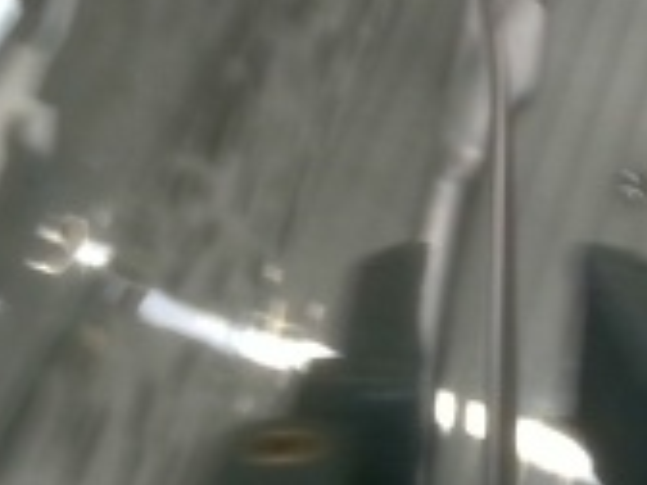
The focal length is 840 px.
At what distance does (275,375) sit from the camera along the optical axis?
0.191 metres

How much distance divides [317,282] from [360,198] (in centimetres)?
2.4

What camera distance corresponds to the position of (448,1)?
22.6 cm

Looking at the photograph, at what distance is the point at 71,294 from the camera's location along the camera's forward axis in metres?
0.187

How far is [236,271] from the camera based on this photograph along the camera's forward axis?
0.202 meters

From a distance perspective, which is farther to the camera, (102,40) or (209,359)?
(209,359)

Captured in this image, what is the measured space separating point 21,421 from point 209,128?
0.264 ft

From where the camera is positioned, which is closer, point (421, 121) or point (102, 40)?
point (102, 40)

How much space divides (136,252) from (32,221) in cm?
4.5

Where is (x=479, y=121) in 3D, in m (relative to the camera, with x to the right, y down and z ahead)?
(0.040, -0.031, 0.212)

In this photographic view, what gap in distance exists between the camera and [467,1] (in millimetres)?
226

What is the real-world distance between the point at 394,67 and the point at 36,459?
12.7cm

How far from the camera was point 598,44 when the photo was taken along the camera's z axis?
0.717 ft

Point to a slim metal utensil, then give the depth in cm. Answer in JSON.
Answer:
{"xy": [494, 178], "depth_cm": 20.6}

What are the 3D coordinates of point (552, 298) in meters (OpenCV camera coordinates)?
(0.054, 0.013, 0.193)

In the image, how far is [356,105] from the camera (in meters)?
0.216

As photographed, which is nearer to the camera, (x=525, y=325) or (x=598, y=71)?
(x=525, y=325)

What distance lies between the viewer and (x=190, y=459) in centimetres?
18.7
